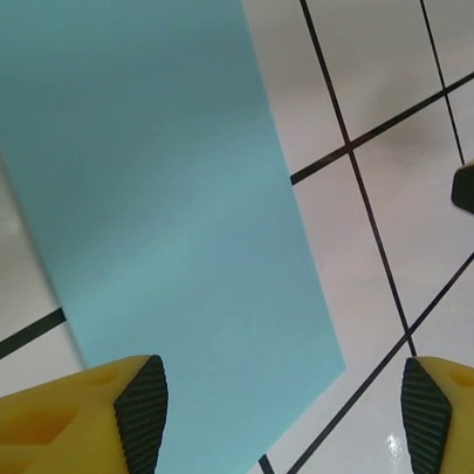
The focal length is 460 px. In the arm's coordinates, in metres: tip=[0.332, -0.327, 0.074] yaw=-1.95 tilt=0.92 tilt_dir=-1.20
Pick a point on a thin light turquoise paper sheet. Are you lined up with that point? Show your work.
Thin light turquoise paper sheet: at (101, 35)
Going straight down, the gripper lands at: (141, 339)
Offset right in the image ≈ -0.018 m
Offset up in the image ≈ 0.089 m
Image right, in the arm's axes = (cos(yaw), sin(yaw)) = (cos(-1.95), sin(-1.95)) = (-0.370, -0.929)
Image up, in the arm's axes = (-sin(yaw), cos(yaw)) = (0.929, -0.370)
Move = offset right × image right + offset up × image up = -0.018 × (-0.370, -0.929) + 0.089 × (0.929, -0.370) = (0.089, -0.016) m
New position = tip + move = (0.332, -0.327) + (0.089, -0.016) = (0.421, -0.343) m
Distance to move = √(0.089² + (-0.016)²) = 0.090 m
Lined up (within 0.02 m)? 0.090 ≥ 0.02, so no
